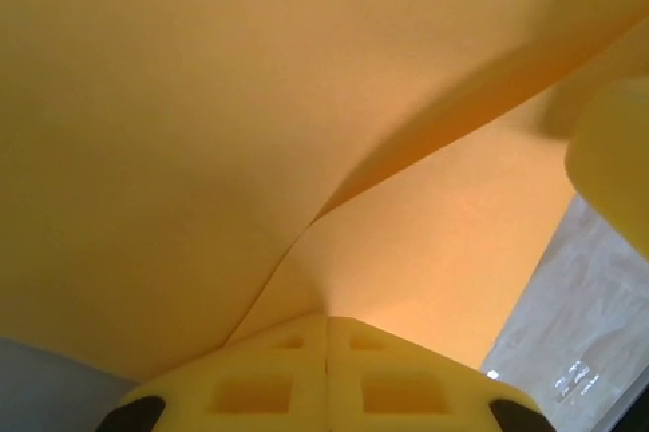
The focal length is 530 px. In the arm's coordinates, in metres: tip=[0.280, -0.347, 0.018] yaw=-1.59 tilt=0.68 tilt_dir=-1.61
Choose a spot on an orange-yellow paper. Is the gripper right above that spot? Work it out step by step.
Orange-yellow paper: at (193, 42)
Spot straight below the gripper: (321, 336)
Gap right in the image ≈ -0.018 m
Gap up in the image ≈ 0.057 m
Image right, in the arm's axes = (cos(yaw), sin(yaw)) = (cos(-1.59), sin(-1.59)) = (-0.019, -1.000)
Image up, in the arm's axes = (-sin(yaw), cos(yaw)) = (1.000, -0.019)
Move = gap right × image right + gap up × image up = -0.018 × (-0.019, -1.000) + 0.057 × (1.000, -0.019) = (0.057, 0.017) m
New position = tip + move = (0.280, -0.347) + (0.057, 0.017) = (0.337, -0.330) m
Distance to move = √(0.057² + 0.017²) = 0.059 m
Lined up (within 0.02 m)? 0.059 ≥ 0.02, so no
